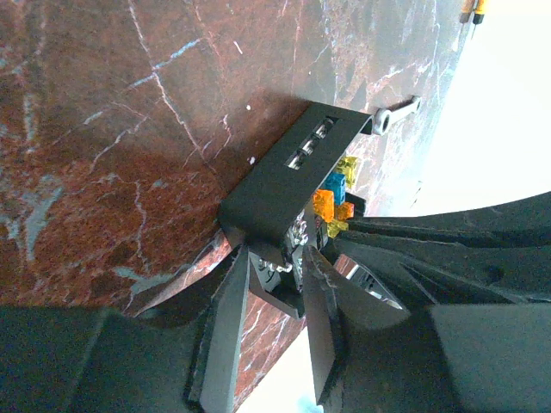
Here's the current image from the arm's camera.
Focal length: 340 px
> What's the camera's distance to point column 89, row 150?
86 mm
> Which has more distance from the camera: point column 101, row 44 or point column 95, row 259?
point column 95, row 259
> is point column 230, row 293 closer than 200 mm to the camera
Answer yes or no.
yes
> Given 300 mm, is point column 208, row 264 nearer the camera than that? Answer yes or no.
yes
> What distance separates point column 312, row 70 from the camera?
165 mm
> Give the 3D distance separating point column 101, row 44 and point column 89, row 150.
26 mm
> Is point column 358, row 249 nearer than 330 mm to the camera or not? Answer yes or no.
yes
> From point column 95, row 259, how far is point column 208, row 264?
57 mm
